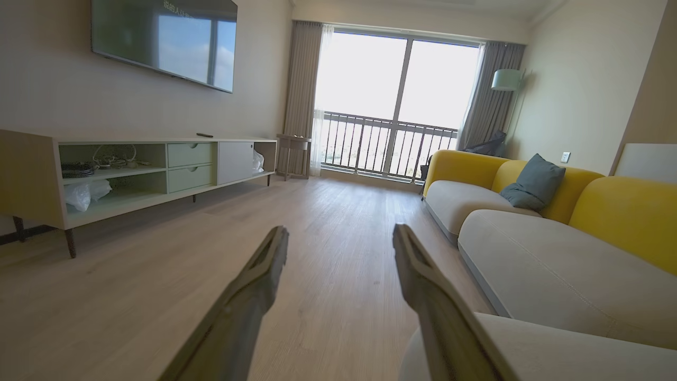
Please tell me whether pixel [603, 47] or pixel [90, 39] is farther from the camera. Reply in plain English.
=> Seen from the camera, of pixel [603, 47] and pixel [90, 39] the further one is pixel [603, 47].
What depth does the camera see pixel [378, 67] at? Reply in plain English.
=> The estimated depth of pixel [378, 67] from the camera is 3.45 meters.
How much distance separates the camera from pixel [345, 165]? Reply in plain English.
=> Pixel [345, 165] is at a depth of 3.74 meters.
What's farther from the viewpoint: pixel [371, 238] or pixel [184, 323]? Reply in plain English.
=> Of pixel [371, 238] and pixel [184, 323], the one with the larger depth is pixel [371, 238].
